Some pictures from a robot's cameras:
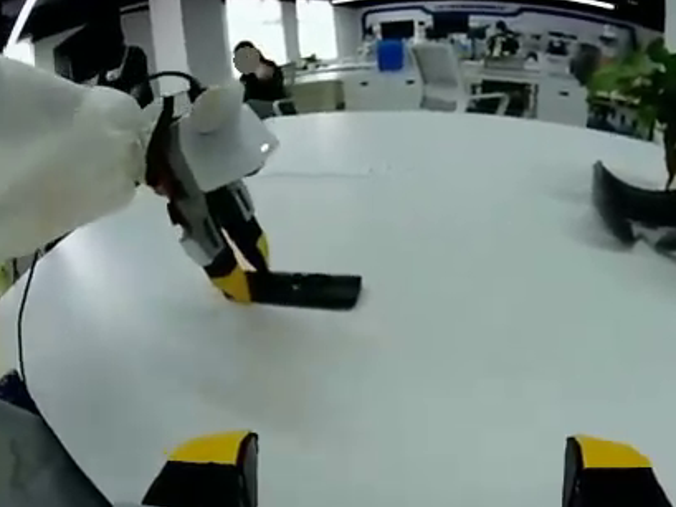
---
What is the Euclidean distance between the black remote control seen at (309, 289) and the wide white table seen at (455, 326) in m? 0.140 meters
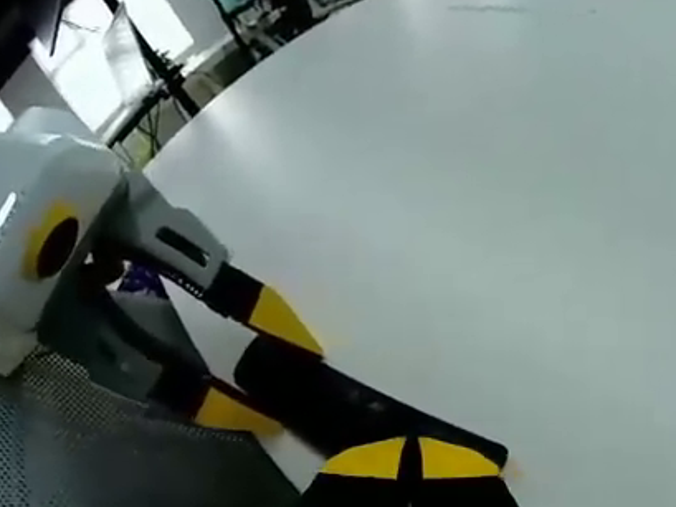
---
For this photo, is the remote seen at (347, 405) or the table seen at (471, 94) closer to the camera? the remote
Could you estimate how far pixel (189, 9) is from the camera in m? 2.622 meters
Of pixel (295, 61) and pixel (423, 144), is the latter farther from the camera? no
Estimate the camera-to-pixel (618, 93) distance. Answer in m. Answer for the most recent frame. 0.193 meters
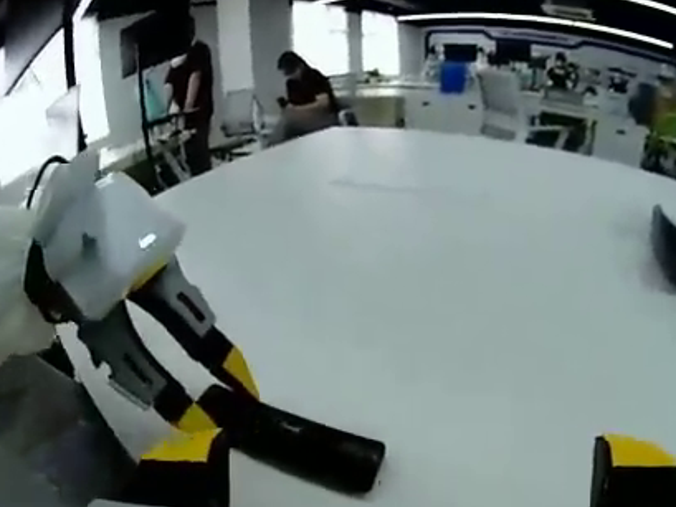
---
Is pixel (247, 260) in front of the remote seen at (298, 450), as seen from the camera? no
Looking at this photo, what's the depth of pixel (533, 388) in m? 0.228 meters
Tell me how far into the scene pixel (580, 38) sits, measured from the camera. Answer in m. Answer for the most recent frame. 3.648 meters
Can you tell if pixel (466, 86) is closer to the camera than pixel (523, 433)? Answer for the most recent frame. no
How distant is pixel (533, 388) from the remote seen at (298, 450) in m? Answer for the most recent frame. 0.184 meters
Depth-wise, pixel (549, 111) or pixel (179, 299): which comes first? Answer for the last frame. pixel (179, 299)
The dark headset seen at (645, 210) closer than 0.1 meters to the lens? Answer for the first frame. no
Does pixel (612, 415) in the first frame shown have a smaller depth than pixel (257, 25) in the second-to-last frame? yes
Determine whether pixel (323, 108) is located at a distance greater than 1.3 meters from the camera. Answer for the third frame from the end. yes
